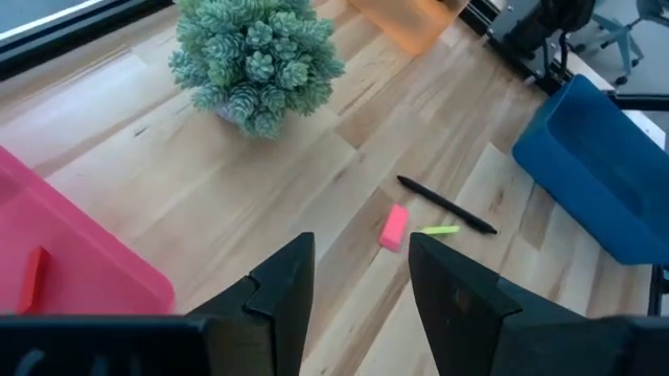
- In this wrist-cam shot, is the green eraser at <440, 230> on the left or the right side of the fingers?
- Right.
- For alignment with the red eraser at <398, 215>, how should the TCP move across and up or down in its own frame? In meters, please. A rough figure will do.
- Right: 0.06 meters, then down: 0.10 meters.
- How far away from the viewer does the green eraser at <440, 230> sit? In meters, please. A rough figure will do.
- 0.38 meters.
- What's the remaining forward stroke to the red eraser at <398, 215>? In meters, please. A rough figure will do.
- 0.25 meters.
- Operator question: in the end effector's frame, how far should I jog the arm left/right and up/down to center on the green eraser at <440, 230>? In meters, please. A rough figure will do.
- Right: 0.11 meters, then down: 0.12 meters.
